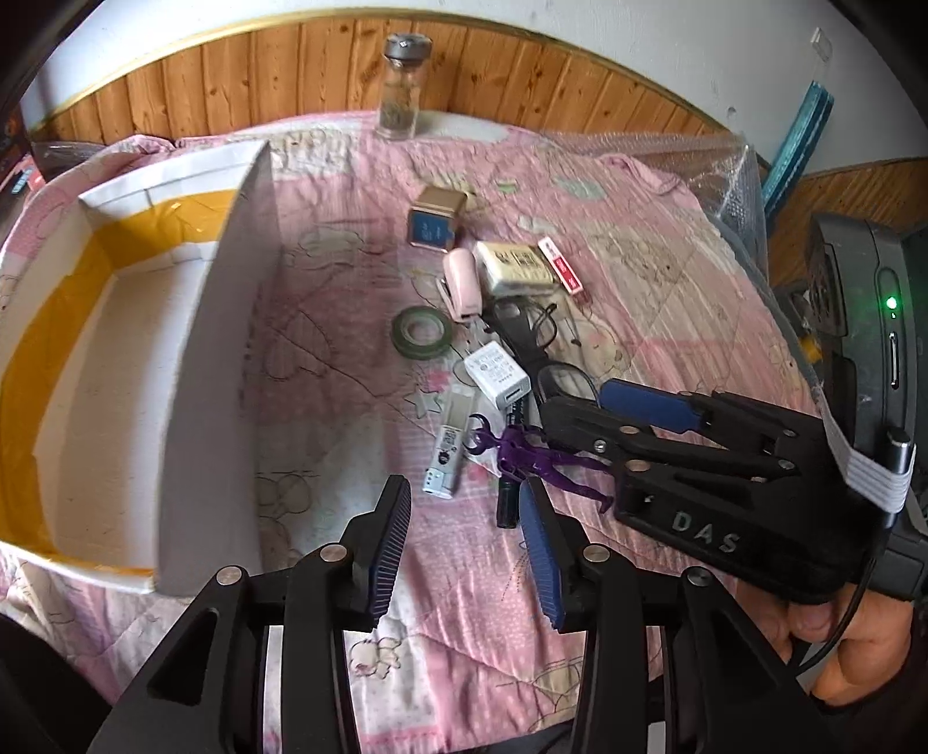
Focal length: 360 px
<question>Which one is farther, camera-wise: the green tape roll or the white box?</question>
<answer>the green tape roll</answer>
<question>Which one is farther, camera-wise: the pink stapler or the pink bedspread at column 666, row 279?</question>
<answer>the pink bedspread</answer>
<question>How wide do my fingers need to spread to hold the white charger, in inches?</question>
<answer>1.3 in</answer>
<question>Could you work out the distance between the white box at column 226, row 324 and the pink stapler at column 462, row 282, in inches?</question>
<answer>7.2 in</answer>
<question>Can I get the width of the green tape roll, in inches?</question>
<answer>2.0 in</answer>
<question>wondering how long the white charger is
Give it in inches.</question>
<answer>1.9 in</answer>
